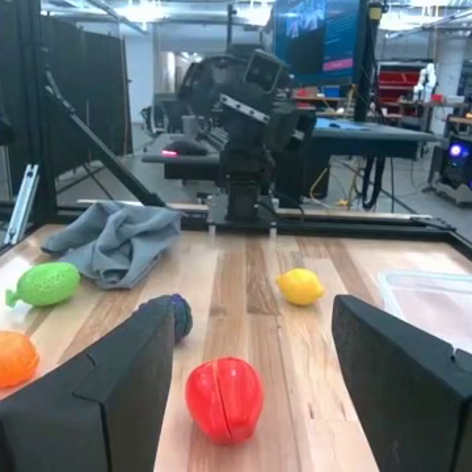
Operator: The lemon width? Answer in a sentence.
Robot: I'd put it at 43 mm.
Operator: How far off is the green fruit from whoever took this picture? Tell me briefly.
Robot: Maybe 477 mm.
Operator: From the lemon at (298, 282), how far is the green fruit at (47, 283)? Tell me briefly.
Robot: Around 286 mm, point to point.
